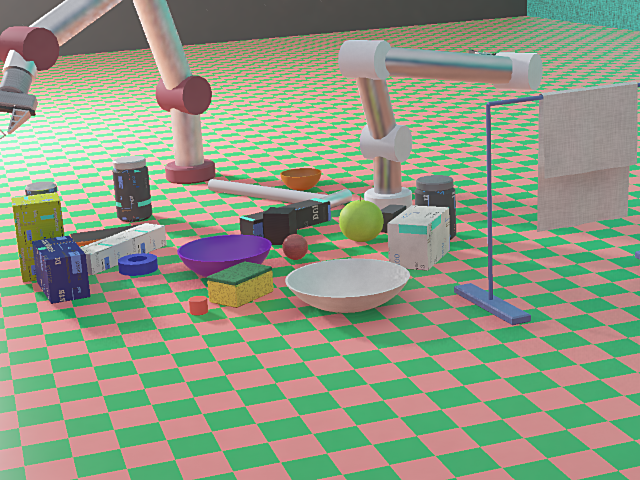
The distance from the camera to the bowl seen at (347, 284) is 1.71 meters.
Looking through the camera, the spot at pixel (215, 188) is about 2.36 meters away.
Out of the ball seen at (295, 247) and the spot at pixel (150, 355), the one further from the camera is the ball seen at (295, 247).
